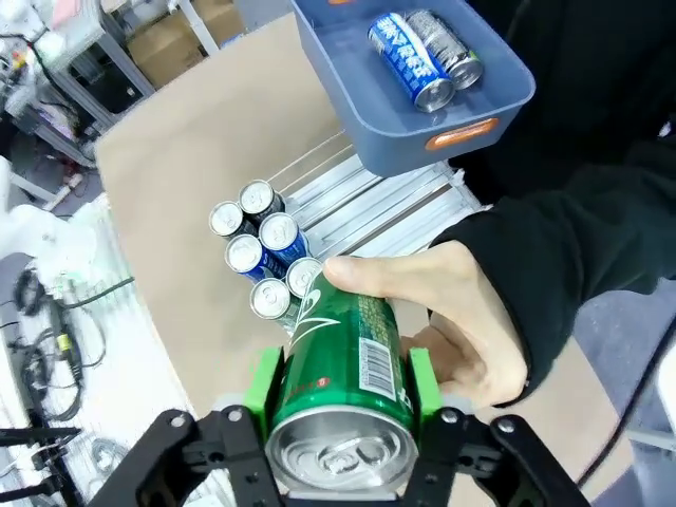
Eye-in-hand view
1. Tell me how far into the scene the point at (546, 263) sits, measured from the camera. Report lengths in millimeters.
It's 204 millimeters away.
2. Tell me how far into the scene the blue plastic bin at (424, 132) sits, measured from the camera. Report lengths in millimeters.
It's 318 millimeters away.
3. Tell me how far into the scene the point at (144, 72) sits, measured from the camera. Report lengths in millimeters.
It's 1619 millimeters away.
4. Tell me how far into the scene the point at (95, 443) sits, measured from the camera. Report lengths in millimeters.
It's 722 millimeters away.
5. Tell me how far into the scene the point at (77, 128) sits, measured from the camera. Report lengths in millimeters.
It's 1670 millimeters away.
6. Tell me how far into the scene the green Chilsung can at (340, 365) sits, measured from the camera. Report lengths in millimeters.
It's 117 millimeters away.
